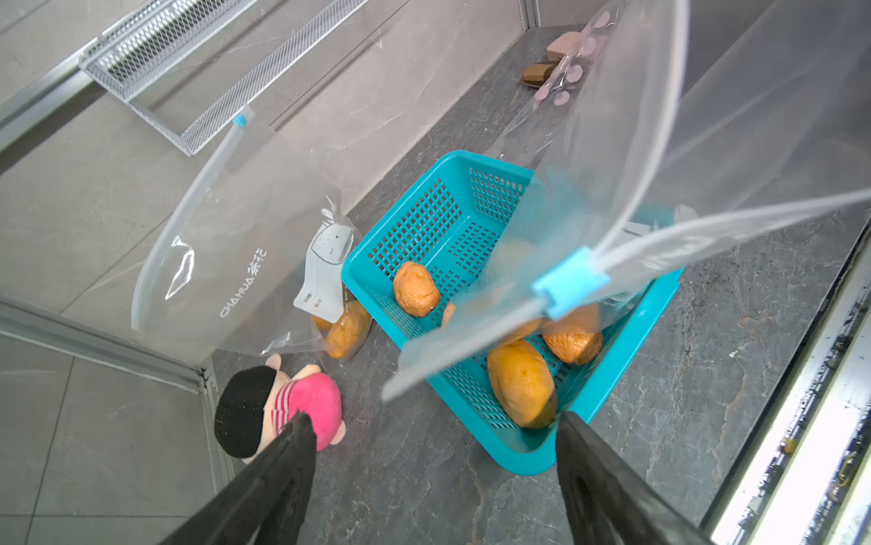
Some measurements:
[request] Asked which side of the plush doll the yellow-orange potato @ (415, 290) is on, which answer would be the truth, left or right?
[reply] right
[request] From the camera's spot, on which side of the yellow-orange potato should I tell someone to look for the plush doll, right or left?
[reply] left
